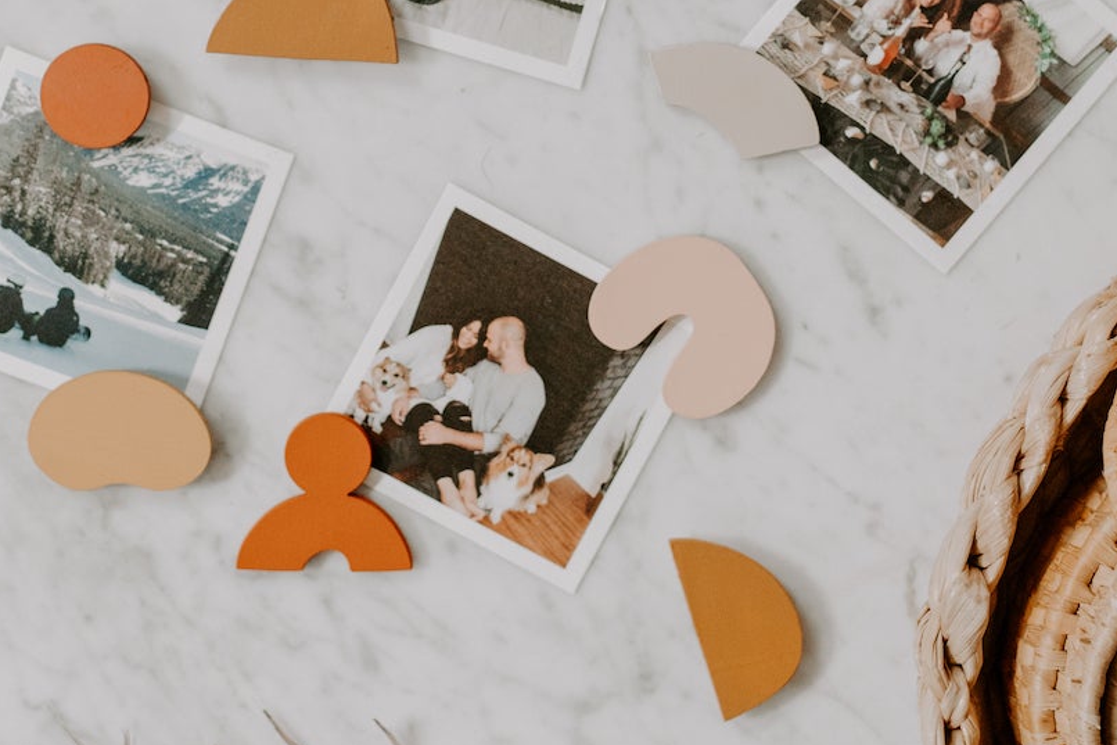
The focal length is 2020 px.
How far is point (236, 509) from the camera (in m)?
0.610
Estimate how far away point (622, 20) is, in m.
0.603
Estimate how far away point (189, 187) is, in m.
0.608
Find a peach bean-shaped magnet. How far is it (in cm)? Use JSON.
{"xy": [119, 433], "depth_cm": 60.5}
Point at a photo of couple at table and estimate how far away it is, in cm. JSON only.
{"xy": [940, 57], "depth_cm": 59.7}
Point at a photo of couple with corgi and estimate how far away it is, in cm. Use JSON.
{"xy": [502, 391], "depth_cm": 60.6}
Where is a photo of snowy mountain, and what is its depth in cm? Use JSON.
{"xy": [93, 244], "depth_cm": 60.9}
